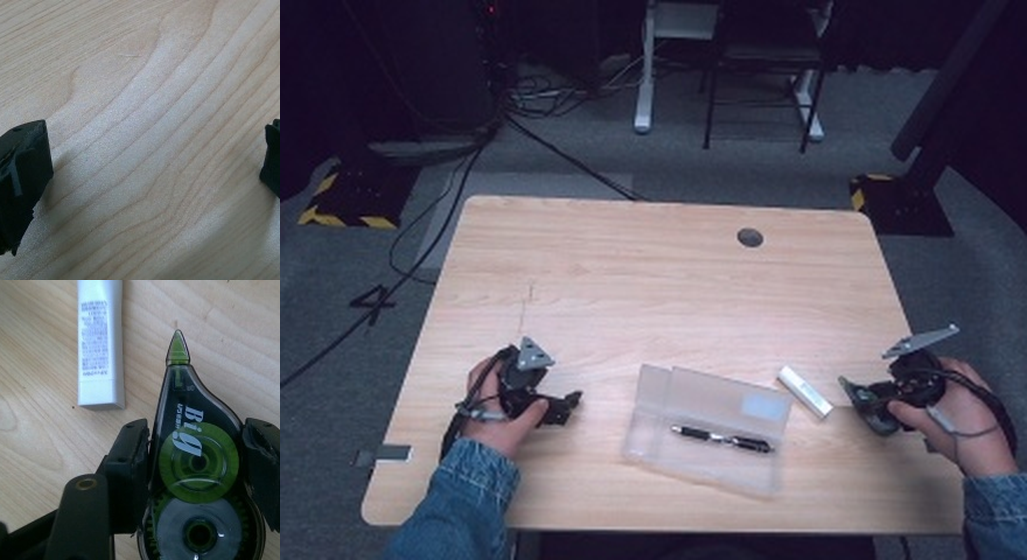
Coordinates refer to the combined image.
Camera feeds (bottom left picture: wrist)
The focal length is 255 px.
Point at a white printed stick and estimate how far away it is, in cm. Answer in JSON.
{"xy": [99, 344], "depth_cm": 12.6}
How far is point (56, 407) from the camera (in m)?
0.145
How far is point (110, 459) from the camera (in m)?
0.072
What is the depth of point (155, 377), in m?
0.144
